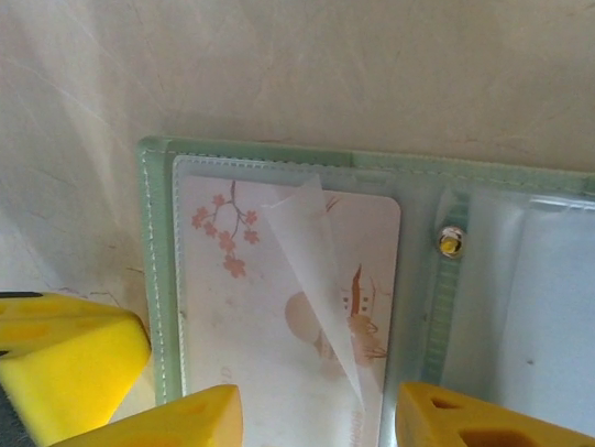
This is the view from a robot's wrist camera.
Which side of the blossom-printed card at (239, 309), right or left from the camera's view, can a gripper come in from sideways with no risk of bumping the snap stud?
left
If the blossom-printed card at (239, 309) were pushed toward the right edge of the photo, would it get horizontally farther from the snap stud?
no
